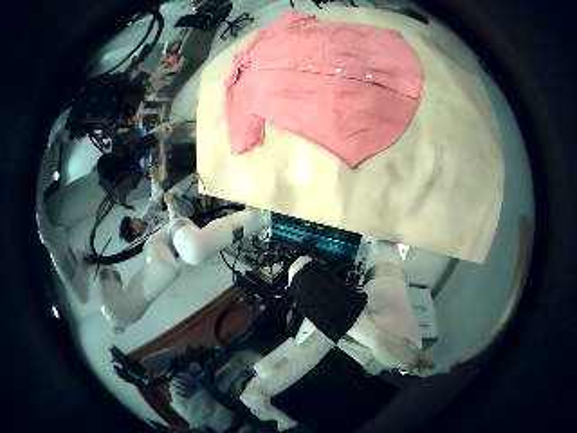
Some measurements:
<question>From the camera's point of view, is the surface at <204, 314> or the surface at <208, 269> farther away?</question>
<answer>the surface at <208, 269></answer>
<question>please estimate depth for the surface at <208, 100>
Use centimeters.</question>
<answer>47.9cm</answer>
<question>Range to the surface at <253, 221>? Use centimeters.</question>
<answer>47.3cm</answer>
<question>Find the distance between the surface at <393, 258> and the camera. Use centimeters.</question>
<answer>22.9cm</answer>
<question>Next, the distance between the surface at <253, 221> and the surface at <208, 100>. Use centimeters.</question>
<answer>63.3cm</answer>
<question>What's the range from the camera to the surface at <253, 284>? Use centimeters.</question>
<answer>27.1cm</answer>
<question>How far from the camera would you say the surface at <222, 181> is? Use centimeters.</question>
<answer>55.4cm</answer>
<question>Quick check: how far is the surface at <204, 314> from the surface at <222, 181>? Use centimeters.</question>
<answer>141.7cm</answer>
